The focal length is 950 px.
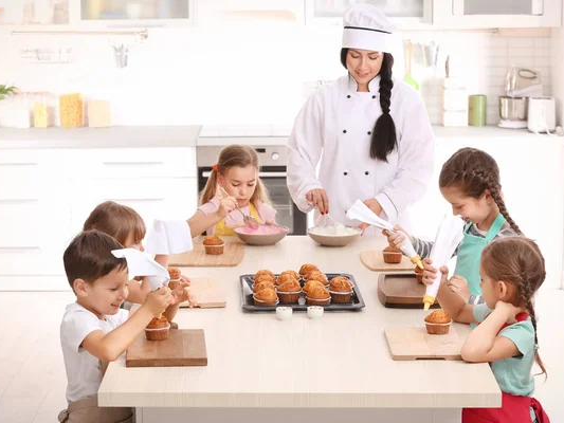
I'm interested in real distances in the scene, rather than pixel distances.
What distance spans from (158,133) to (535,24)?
8.15 feet

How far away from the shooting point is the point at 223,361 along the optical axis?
7.49ft

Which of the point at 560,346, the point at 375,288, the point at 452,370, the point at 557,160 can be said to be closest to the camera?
the point at 452,370

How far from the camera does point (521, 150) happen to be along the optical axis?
5.83 metres

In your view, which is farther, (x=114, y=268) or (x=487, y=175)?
(x=487, y=175)

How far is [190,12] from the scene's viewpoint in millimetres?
6062

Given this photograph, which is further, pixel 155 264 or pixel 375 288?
pixel 375 288

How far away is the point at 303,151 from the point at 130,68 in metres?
2.70

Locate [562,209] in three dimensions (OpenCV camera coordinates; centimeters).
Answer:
(175, -1, 594)

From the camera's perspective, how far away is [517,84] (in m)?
6.39

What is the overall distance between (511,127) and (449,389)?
4.33 metres

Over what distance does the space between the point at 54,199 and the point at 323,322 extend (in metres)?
3.63

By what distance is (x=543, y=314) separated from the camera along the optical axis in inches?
215

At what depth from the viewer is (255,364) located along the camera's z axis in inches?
88.8

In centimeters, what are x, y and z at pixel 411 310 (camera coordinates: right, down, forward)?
(37, 28, 271)

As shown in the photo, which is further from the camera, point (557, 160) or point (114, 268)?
point (557, 160)

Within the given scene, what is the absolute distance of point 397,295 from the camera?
2725 mm

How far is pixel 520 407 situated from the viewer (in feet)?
8.18

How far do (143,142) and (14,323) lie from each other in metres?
1.30

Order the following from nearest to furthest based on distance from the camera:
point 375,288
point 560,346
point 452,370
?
point 452,370, point 375,288, point 560,346

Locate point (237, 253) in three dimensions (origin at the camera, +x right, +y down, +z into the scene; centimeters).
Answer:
(-16, 15, 338)

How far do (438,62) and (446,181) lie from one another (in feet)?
11.9

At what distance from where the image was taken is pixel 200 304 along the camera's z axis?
2726 mm
